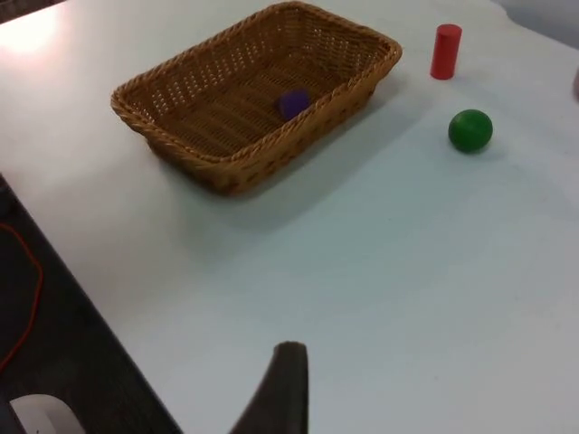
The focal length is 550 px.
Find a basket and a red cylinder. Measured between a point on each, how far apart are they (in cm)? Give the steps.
Basket: at (204, 108), depth ≈ 66.2 cm
Red cylinder: at (449, 33), depth ≈ 65.3 cm
Gap in the image plane ≈ 30.2 cm
Depth gap = 66.2 - 65.3 = 0.9 cm
Distance = sqrt(gap in the image plane^2 + depth gap^2) = sqrt(30.2^2 + 0.9^2) = 30.2 cm
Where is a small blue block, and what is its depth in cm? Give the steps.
Pixel: (294, 101)
Edge pixels: (279, 111), (307, 95)
Apparent size = sqrt((307 - 279)^2 + (111 - 95)^2) = 32 px
Real size ≈ 3.7 cm
Depth = focal length * real size / apparent size = 550 * 3.7 / 32 = 63.6 cm
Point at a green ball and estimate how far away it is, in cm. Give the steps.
Pixel: (471, 126)
Edge pixels: (470, 109), (470, 153)
Apparent size = 153 - 109 = 44 px
Real size ≈ 4.5 cm
Depth = focal length * real size / apparent size = 550 * 4.5 / 44 = 56.2 cm
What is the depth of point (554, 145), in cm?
60.0
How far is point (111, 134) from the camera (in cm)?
64.1
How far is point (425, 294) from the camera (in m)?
0.47
